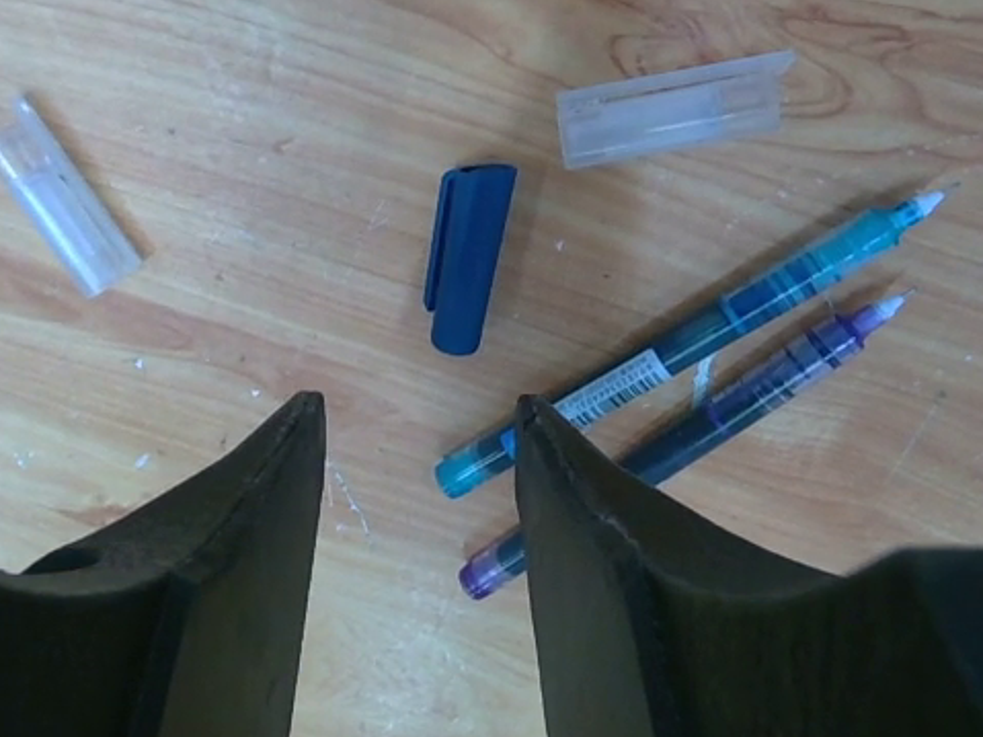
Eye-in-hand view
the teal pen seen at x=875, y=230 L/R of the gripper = right
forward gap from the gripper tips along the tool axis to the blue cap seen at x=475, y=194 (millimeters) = 37
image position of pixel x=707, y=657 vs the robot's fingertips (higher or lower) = lower
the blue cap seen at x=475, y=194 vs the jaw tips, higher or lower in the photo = higher
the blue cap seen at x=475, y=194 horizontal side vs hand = right
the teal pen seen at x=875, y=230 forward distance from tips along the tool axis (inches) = 1.1
